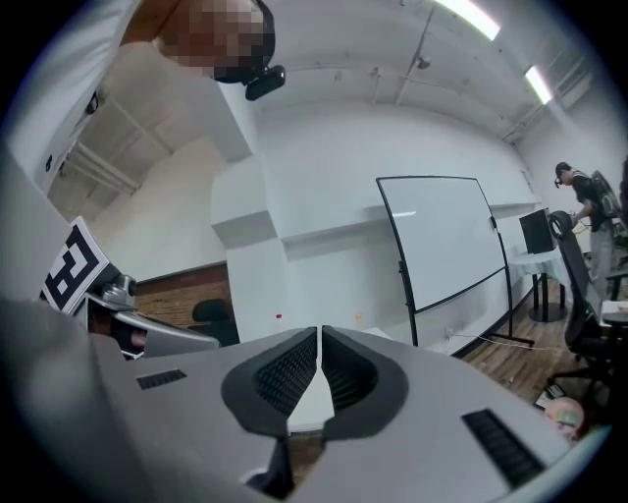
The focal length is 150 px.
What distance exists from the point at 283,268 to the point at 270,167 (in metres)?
0.837

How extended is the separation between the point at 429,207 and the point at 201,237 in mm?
1707

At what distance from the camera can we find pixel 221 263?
103.3 cm

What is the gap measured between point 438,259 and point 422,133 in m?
1.521

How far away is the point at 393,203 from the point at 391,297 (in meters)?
0.671

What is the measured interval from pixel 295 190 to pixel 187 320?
1.480 m

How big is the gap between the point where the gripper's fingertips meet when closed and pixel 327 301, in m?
0.973

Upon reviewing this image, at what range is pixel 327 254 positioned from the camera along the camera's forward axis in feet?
3.604

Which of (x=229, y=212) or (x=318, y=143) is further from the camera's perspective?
(x=318, y=143)

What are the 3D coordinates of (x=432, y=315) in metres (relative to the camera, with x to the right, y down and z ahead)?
(0.942, 0.519, 0.959)

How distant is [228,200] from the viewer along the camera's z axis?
0.858 meters

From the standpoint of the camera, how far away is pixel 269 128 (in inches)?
47.31

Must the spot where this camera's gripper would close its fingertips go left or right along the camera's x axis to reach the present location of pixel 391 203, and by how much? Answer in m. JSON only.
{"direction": "right", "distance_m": 0.481}

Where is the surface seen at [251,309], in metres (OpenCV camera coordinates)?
(-0.408, 0.372, 0.866)

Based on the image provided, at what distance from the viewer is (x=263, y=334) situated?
832 millimetres

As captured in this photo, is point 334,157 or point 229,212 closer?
point 229,212

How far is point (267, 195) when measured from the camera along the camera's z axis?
2.909 feet

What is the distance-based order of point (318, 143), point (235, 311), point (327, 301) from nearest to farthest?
point (235, 311) → point (327, 301) → point (318, 143)

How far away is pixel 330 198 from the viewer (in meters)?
1.026

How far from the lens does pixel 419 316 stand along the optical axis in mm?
967

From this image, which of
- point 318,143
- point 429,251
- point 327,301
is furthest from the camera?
point 318,143

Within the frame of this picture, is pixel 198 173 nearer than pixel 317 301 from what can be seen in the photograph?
No

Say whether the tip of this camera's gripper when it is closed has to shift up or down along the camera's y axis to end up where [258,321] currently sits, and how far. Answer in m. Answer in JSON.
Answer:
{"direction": "down", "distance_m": 0.389}

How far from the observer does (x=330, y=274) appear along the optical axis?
1.068m

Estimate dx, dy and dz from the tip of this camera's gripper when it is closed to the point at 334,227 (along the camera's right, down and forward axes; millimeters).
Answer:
(132, -217, 880)

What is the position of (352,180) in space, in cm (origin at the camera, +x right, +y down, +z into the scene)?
(28.5, -54.9, 105.6)

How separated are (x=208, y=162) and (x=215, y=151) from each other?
0.148 m
